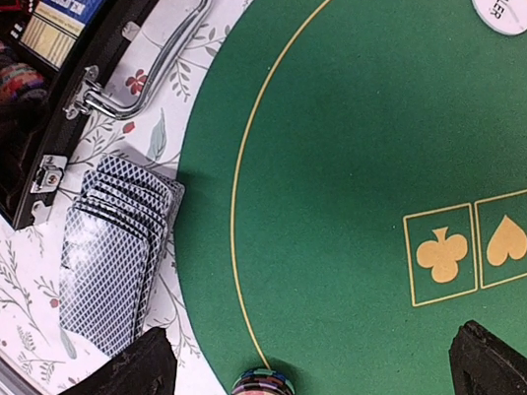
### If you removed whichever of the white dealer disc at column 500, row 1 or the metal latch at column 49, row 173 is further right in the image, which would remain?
the metal latch

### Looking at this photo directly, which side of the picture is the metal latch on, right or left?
left

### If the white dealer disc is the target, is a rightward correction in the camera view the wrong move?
no

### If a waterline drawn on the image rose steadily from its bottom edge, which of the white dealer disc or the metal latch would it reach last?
the white dealer disc

